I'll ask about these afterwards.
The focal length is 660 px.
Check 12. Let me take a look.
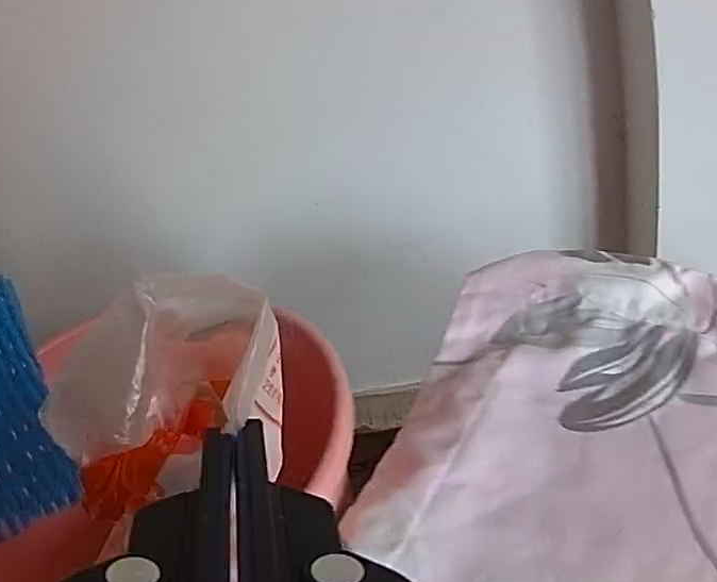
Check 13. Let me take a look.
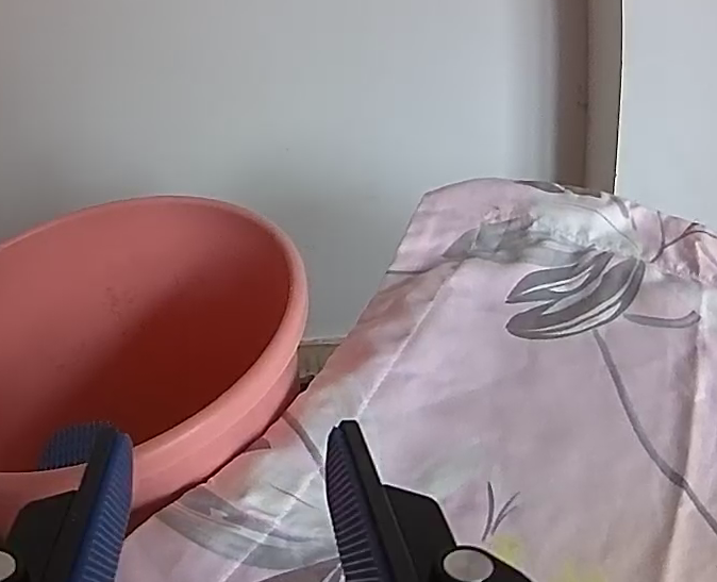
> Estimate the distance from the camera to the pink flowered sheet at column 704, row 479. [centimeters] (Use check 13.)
approx. 23.6 centimetres
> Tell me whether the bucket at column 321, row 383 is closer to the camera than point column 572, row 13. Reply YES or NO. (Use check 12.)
YES
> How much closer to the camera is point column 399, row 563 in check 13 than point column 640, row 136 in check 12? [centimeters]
58.4 centimetres
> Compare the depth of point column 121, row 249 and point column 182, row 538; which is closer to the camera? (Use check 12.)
point column 182, row 538
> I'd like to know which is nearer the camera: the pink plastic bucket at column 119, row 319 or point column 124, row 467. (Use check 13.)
point column 124, row 467
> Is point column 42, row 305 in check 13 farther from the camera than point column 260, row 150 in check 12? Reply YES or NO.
NO
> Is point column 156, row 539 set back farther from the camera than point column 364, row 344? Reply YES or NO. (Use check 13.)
NO
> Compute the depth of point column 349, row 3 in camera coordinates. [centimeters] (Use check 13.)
approx. 67.8 centimetres
